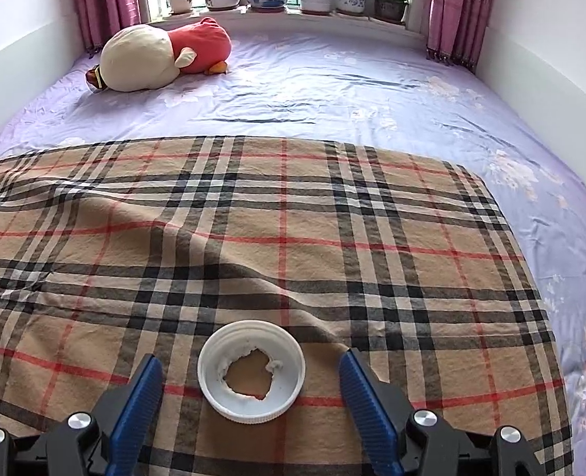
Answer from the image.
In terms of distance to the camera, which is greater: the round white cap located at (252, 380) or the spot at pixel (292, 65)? the spot at pixel (292, 65)
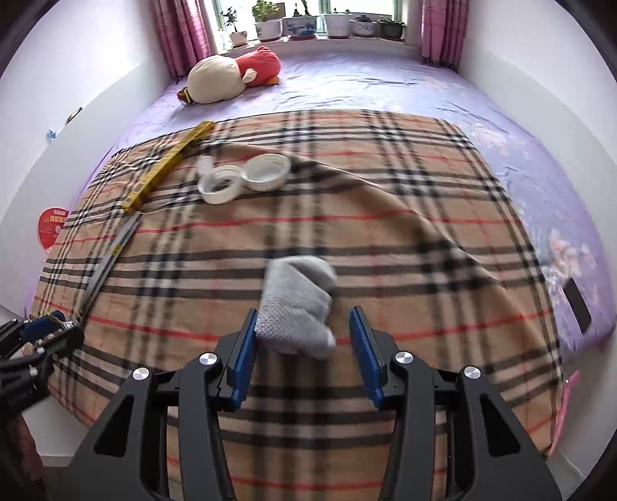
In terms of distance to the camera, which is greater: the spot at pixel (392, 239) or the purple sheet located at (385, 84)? the purple sheet located at (385, 84)
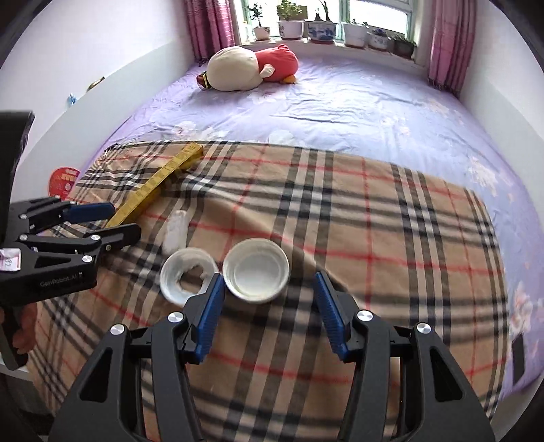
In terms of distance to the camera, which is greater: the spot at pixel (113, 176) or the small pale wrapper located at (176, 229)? the spot at pixel (113, 176)
